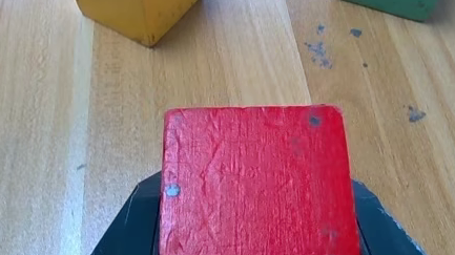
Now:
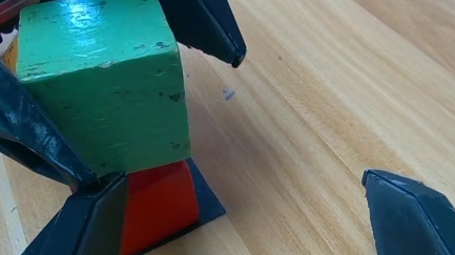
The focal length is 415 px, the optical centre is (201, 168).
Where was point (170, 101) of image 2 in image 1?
moved
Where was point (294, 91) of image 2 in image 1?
out of view
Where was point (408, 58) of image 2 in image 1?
out of view
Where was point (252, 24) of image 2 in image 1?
out of view
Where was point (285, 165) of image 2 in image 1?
out of view
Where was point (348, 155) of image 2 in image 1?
out of view
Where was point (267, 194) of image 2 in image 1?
out of view
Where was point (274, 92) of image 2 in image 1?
out of view
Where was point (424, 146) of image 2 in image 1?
out of view
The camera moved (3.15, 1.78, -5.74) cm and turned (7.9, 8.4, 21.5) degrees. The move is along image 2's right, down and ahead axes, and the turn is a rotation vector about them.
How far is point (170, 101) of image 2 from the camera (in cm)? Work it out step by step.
In image 1: it moved, so can't triangulate
Depth ≈ 10.9 cm
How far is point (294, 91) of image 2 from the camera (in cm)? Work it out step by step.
In image 1: out of view, so can't triangulate
Depth ≈ 21.0 cm
